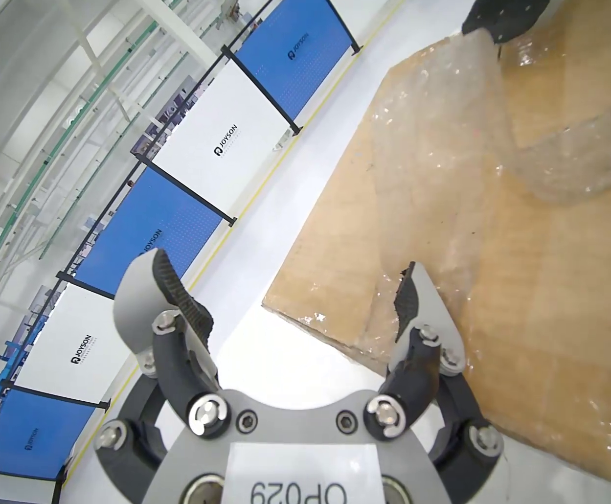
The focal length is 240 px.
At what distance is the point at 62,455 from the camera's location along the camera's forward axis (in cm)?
243.5

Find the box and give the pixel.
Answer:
[335, 216]

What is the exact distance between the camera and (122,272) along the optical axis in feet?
7.98

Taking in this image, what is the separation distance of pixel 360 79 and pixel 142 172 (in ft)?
8.23

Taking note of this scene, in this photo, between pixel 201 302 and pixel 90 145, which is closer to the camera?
pixel 201 302

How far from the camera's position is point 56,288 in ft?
7.18

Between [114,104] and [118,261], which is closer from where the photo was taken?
[118,261]

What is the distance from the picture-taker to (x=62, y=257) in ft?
21.90

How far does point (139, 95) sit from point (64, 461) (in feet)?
31.70

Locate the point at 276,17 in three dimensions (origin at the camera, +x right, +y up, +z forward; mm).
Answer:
(-321, 2589, 2498)

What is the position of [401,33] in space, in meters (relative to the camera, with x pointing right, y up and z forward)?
(1.055, 2.407, 2.518)

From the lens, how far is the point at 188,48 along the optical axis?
7.919 ft

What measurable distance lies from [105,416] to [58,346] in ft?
3.29

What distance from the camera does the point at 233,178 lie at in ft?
9.01

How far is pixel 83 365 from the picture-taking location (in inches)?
95.77

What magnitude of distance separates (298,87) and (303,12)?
800 mm

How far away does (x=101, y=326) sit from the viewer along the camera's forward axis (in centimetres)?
244.9
